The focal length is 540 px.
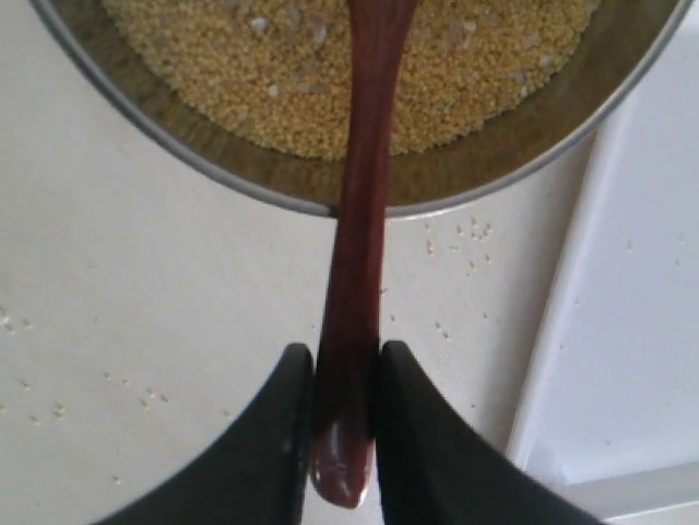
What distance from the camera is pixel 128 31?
107mm

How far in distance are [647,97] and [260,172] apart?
0.501ft

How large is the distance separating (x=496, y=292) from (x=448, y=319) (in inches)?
0.88

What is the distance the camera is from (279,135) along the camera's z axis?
0.409 ft

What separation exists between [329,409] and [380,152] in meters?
0.05

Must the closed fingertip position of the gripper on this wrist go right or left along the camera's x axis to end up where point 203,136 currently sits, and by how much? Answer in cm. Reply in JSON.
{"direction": "left", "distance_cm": 3.0}

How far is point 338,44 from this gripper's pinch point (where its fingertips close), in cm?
7.6

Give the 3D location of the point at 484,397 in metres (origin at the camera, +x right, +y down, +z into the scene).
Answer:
(0.061, 0.070, 0.241)

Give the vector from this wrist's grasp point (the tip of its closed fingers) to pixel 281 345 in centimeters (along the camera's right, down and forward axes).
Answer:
(-2.4, 0.8, 8.2)

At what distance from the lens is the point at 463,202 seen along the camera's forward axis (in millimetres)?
119

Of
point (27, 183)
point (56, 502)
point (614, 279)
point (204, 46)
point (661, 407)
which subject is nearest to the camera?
point (204, 46)

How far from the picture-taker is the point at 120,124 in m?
0.16

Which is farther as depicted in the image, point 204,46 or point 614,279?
point 614,279

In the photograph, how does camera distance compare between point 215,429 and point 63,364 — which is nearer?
point 63,364

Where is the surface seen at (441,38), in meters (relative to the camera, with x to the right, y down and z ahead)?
(0.022, -0.047, 0.127)

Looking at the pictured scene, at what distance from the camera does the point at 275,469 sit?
7.1 cm

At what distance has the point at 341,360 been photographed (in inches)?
4.12

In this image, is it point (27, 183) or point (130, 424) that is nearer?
point (27, 183)

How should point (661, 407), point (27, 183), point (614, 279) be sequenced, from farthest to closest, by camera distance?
point (661, 407) → point (614, 279) → point (27, 183)

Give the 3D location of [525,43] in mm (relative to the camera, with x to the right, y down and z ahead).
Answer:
(42, -46, 127)

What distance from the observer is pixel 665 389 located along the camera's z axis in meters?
0.27

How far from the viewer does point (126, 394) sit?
194 millimetres

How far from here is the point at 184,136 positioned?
11.0 centimetres

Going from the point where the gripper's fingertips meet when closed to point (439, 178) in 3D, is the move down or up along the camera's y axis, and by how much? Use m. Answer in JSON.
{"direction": "up", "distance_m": 0.046}

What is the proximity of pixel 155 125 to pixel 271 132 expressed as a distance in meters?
0.03

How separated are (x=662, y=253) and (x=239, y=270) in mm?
176

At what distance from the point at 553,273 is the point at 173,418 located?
159 millimetres
